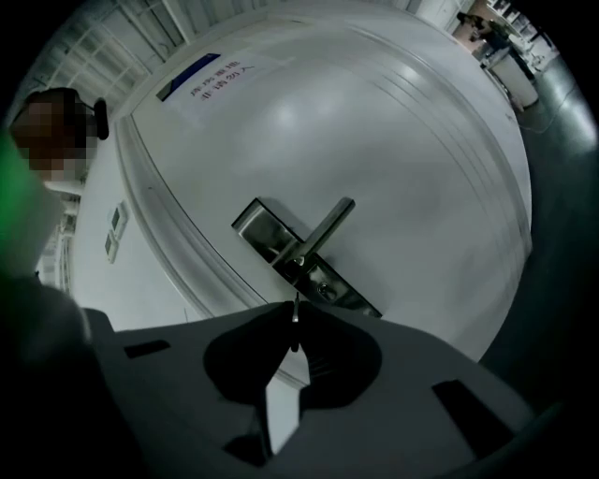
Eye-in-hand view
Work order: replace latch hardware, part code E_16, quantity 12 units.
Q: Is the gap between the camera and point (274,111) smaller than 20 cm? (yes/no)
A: no
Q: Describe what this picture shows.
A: A fisheye view shows a gripper with dark fingertips in front of a white door with a metal lever handle and a paper sign, while a person with a blurred face stands at the left.
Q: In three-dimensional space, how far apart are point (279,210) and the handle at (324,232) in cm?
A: 10.8
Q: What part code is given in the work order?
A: The part code is E_16.
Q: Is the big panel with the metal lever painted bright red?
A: No, the panel is white.
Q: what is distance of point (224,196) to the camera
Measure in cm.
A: 25.4
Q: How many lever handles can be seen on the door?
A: One lever handle.
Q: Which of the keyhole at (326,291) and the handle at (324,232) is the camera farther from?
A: keyhole
